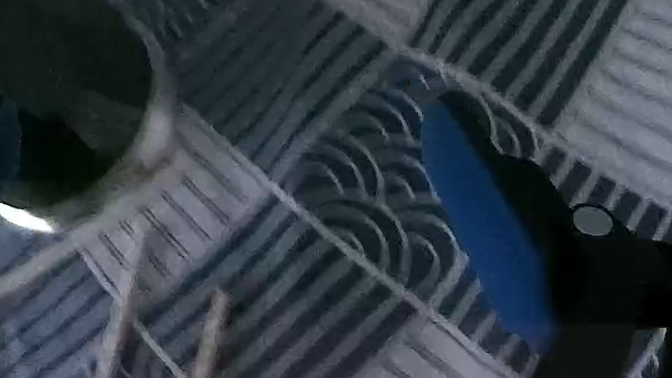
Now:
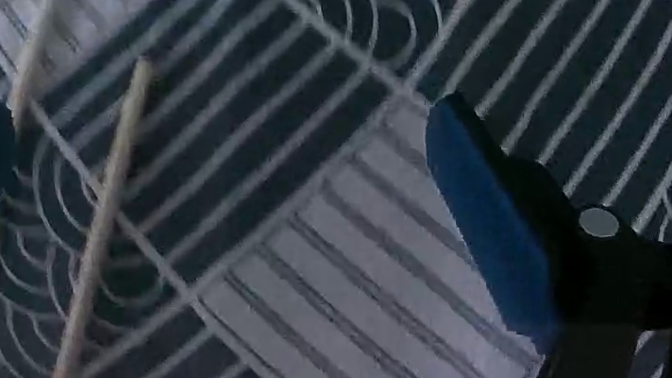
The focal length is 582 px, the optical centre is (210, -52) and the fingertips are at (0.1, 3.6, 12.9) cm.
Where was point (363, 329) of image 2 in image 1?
out of view
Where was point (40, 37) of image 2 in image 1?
[136, 266]
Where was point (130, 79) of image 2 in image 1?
[211, 302]
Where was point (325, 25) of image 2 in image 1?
[366, 262]
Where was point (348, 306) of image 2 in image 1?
out of view
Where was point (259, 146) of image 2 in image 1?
[314, 354]
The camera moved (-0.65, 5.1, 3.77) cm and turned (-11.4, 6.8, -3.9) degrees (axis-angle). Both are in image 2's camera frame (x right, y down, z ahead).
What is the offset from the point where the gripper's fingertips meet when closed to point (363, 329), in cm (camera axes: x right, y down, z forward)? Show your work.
Same point in image 1: out of view, so can't triangulate
Depth by eye ≈ 11.1 cm
Right of the camera ≈ 3.6 cm
Down from the camera ≈ 8.9 cm
Offset = (right, down, depth) - fingertips = (3.6, 8.9, 11.1) - (0.1, 3.6, 12.9) = (3.5, 5.3, -1.8) cm
Between the fingers? no
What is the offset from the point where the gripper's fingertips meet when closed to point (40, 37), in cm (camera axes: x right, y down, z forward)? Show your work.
Same point in image 1: (136, 266)
Lens distortion: too large to triangulate
Depth by eye ≈ 17.9 cm
Right of the camera ≈ -5.5 cm
Down from the camera ≈ 2.8 cm
Offset = (right, down, depth) - fingertips = (-5.5, 2.8, 17.9) - (0.1, 3.6, 12.9) = (-5.6, -0.8, 5.0) cm
Between the fingers? no
